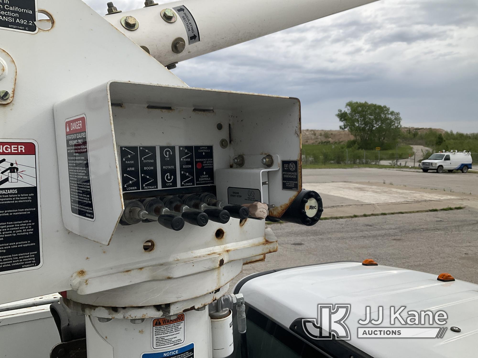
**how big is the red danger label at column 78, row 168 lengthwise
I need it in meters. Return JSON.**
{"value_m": 0.2}

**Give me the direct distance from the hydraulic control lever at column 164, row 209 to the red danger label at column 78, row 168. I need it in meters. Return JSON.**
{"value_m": 0.2}

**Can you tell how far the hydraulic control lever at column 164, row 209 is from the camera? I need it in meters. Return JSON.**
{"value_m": 1.4}

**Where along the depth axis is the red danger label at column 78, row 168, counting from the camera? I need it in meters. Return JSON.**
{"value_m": 1.4}

